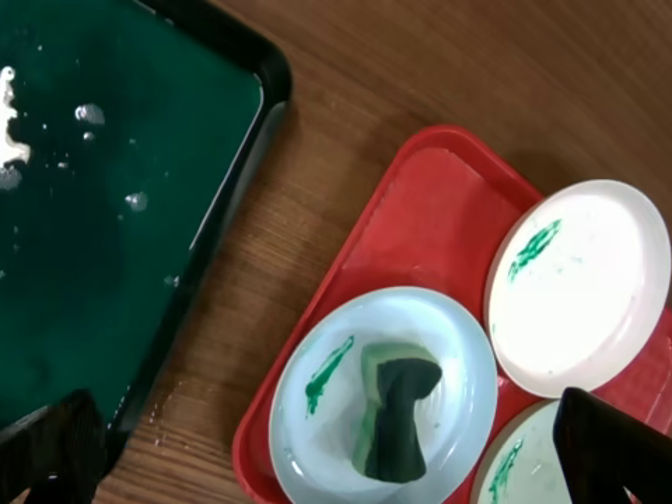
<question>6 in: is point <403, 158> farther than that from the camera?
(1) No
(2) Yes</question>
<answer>2</answer>
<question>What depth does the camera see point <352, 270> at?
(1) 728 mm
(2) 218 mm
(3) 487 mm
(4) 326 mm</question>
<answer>4</answer>
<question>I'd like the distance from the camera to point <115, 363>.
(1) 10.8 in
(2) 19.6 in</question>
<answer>1</answer>
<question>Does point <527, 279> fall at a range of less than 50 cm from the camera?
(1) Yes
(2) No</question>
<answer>1</answer>
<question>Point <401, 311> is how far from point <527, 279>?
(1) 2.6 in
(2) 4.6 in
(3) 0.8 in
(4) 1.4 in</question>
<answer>2</answer>
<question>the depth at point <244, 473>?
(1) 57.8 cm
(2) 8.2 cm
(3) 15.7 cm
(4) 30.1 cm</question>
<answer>4</answer>
